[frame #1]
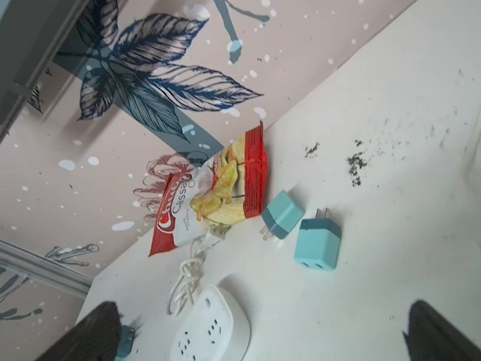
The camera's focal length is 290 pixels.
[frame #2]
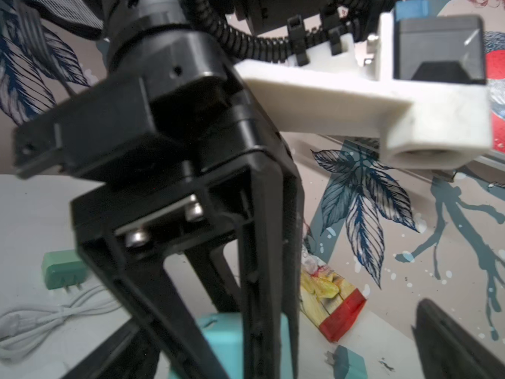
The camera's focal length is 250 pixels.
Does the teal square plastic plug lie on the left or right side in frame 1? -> right
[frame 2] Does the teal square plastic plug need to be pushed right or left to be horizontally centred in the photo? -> right
